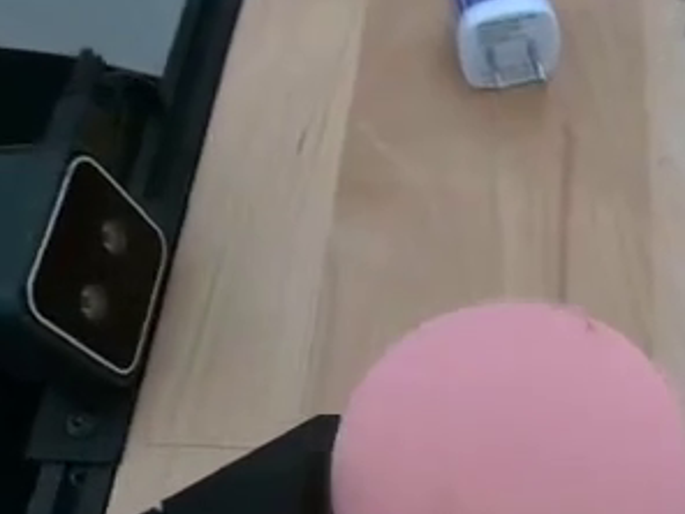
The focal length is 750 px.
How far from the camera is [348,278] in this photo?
23.1cm

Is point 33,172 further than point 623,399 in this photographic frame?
Yes

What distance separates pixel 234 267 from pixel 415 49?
4.07 inches

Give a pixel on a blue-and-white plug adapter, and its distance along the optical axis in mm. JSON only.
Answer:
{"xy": [501, 12], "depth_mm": 222}

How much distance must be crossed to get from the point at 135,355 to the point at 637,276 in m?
0.14

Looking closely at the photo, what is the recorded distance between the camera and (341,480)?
3.27 inches

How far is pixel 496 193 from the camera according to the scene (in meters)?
0.24

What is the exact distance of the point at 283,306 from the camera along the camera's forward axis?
23.0 cm

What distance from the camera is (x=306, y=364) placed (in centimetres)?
21.8

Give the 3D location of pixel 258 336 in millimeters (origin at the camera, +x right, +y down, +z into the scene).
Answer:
(-24, 24, 227)

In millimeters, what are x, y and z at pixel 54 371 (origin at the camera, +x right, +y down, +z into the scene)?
(-70, 29, 198)

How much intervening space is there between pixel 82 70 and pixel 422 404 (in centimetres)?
18.8

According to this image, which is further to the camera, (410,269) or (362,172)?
(362,172)

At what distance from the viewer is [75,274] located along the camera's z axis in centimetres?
19.4

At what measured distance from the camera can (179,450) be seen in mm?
212

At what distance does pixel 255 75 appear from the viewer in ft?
0.93

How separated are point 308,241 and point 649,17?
14.5cm
